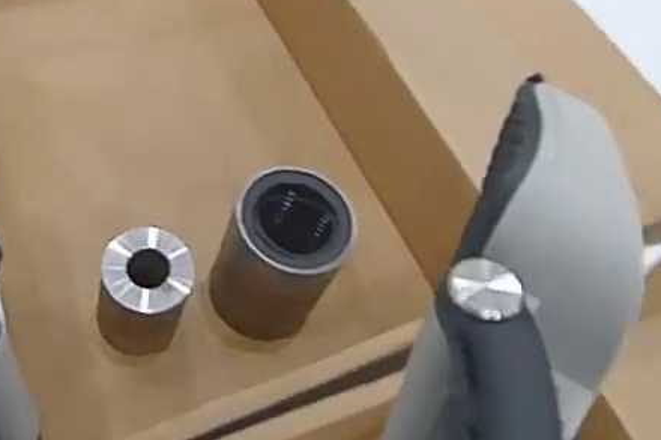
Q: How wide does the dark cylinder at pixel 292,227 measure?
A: About 47 millimetres.
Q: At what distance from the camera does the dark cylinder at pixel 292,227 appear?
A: About 321 millimetres.
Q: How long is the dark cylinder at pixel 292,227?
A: About 81 millimetres.
